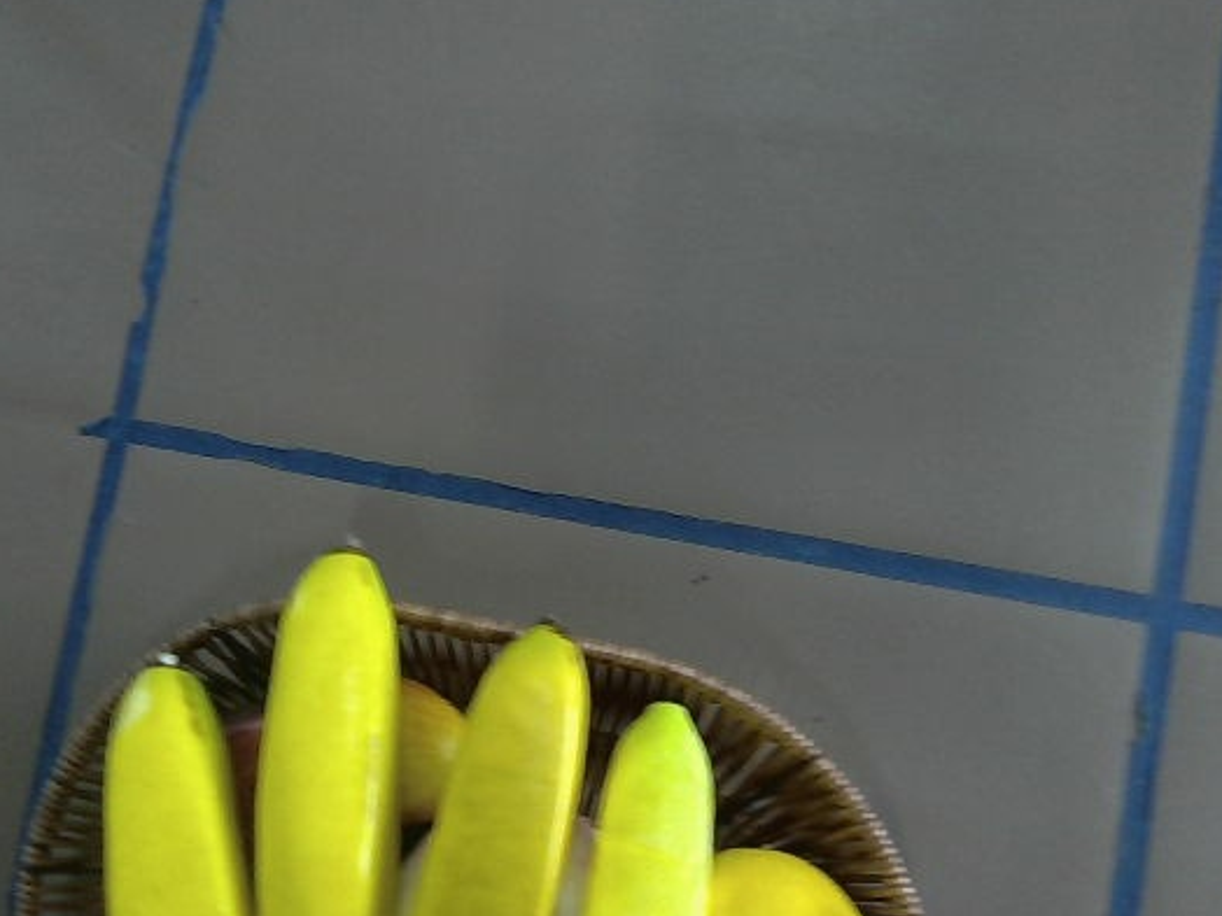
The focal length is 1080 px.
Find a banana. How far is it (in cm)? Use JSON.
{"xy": [173, 858], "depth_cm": 31.3}
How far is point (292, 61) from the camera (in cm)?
44.8
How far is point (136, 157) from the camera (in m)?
0.455
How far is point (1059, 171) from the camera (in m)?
0.395
